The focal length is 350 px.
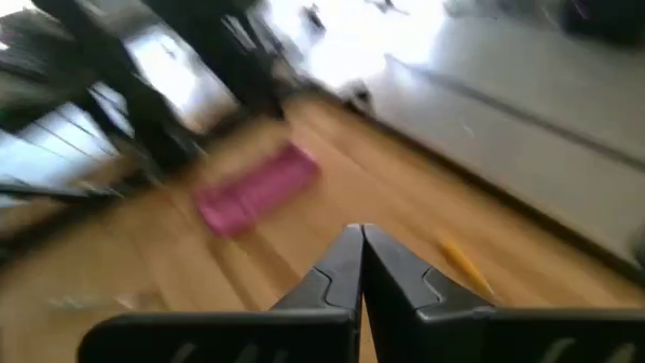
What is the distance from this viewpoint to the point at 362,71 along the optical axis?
102.41 inches

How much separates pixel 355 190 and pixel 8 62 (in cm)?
117.4

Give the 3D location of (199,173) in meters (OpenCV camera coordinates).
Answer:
(-0.260, -0.017, 0.741)

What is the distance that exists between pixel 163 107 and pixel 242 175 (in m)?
0.195

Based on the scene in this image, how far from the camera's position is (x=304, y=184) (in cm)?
67.1

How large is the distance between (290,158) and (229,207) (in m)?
0.156

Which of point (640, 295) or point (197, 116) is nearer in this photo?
point (640, 295)

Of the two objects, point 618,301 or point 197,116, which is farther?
point 197,116

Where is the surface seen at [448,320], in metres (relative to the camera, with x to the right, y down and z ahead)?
(0.018, 0.020, 0.050)

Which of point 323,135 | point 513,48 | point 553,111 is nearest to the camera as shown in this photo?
point 323,135

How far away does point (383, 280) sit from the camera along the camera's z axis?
77 mm

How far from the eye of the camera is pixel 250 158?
0.747 metres

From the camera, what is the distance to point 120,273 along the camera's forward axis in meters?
0.596

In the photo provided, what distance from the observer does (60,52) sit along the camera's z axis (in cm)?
107.7

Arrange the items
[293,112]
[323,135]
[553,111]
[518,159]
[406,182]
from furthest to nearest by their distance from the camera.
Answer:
[553,111], [518,159], [293,112], [323,135], [406,182]

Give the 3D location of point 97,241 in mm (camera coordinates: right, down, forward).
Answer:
(-417, 111, 653)

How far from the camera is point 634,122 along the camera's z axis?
5.913ft

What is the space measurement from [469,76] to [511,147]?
0.746 m

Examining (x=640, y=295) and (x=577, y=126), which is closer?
(x=640, y=295)

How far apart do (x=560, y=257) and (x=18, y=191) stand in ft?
2.849

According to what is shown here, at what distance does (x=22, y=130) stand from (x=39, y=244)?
424 millimetres

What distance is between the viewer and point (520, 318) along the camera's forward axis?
35mm

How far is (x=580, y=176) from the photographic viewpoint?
5.311 ft
